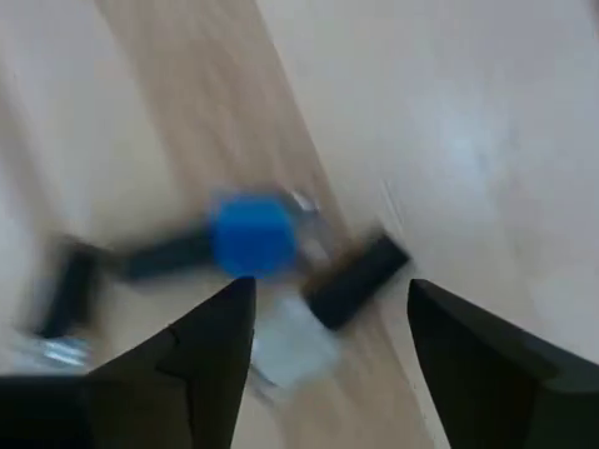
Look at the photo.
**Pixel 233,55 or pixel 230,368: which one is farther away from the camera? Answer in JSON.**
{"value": "pixel 233,55"}

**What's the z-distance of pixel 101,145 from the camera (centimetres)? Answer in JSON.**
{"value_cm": 14.1}

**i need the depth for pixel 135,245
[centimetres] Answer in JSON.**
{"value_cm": 13.7}

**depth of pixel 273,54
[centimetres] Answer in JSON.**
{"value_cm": 13.3}

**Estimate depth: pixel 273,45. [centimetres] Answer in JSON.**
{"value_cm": 13.2}

